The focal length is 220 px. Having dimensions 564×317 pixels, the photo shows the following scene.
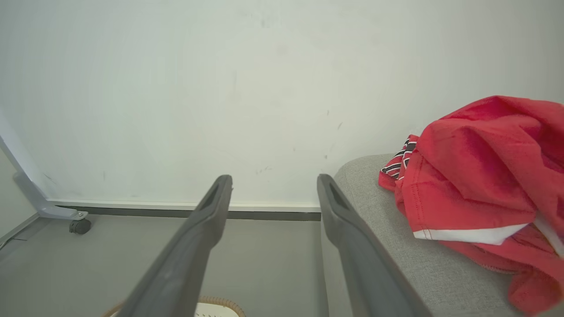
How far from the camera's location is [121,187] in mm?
757

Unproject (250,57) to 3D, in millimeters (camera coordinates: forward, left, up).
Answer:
(499, 76, 283)

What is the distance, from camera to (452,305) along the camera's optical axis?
19.3 cm

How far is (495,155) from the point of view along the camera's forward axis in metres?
0.19

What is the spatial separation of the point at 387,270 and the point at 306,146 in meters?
0.56

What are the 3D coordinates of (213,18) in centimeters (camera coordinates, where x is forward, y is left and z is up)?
(46.1, 15.4, 35.5)

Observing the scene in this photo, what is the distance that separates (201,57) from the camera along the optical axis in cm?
50.7

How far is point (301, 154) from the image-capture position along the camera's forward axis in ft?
2.04

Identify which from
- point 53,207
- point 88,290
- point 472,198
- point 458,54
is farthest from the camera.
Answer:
point 53,207

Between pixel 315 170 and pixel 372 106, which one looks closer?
pixel 372 106

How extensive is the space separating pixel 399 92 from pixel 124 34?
2.245 ft

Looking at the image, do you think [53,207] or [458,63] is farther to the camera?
[53,207]

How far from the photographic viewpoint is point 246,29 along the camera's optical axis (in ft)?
1.53

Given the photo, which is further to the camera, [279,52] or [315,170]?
[315,170]

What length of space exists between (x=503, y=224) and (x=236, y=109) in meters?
0.55

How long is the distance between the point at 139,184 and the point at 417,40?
914 millimetres

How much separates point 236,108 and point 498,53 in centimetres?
62.3

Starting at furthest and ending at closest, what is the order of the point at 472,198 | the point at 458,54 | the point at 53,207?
the point at 53,207 > the point at 458,54 > the point at 472,198

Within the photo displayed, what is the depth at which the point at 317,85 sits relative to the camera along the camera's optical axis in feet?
1.70

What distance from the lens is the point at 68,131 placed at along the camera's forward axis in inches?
25.71

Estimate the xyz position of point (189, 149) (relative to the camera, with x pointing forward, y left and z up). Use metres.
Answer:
(0.648, 0.283, 0.086)

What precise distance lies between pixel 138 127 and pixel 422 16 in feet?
2.54

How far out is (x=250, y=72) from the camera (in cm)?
51.7
